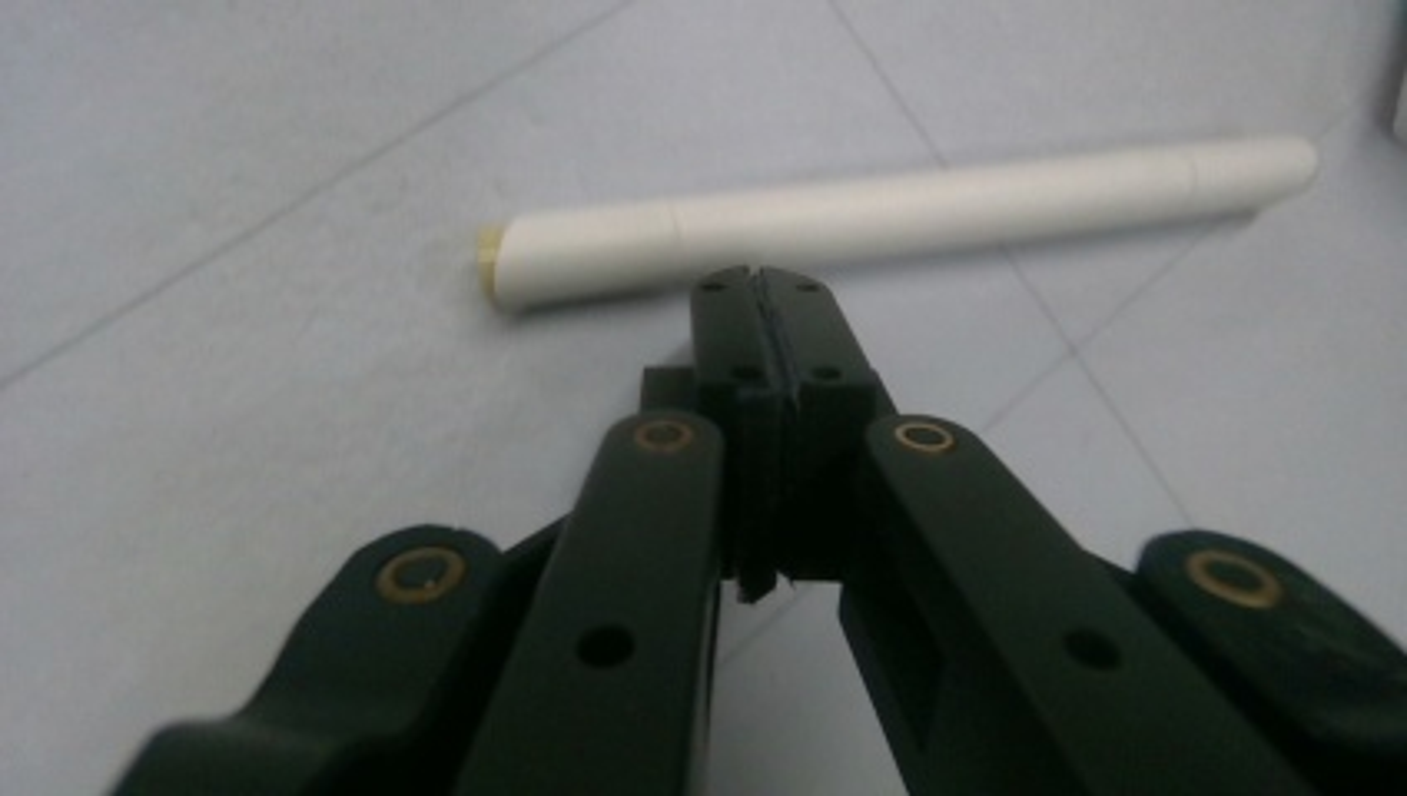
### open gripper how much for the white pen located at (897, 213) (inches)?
0.5 inches

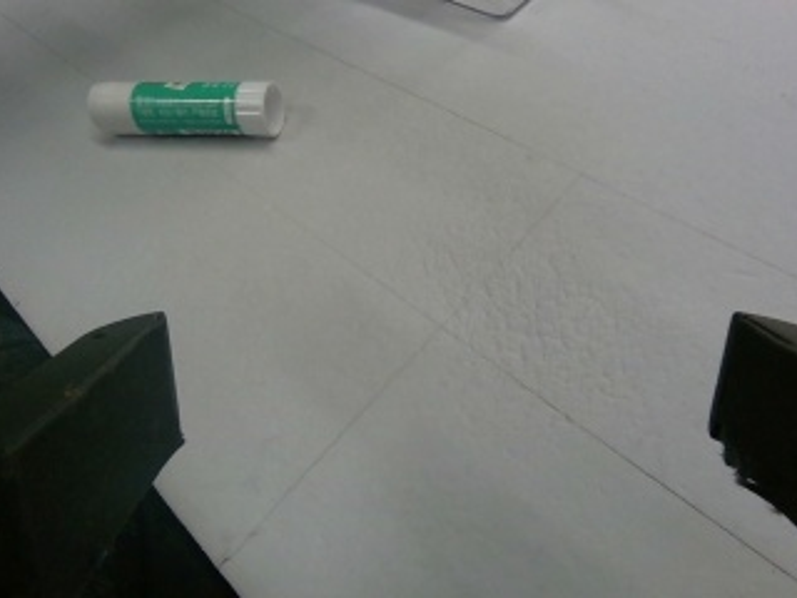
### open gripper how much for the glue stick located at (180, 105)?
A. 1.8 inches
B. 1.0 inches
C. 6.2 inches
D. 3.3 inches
B

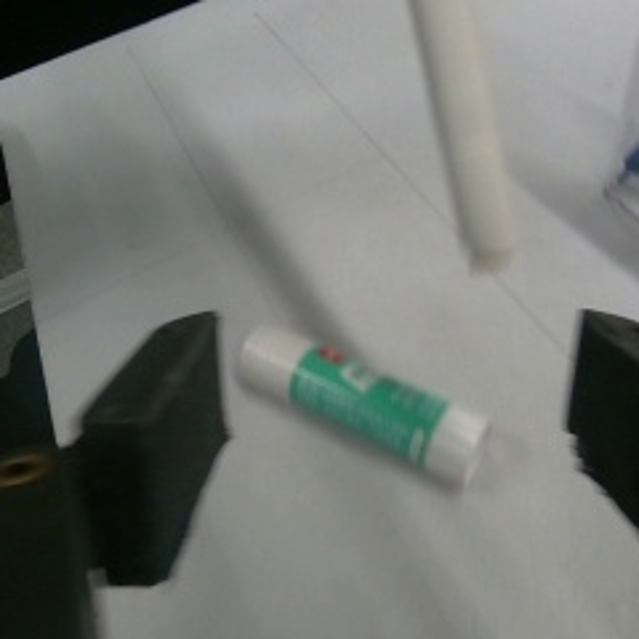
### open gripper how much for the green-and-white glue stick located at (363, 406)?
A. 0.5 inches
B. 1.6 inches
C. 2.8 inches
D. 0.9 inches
D

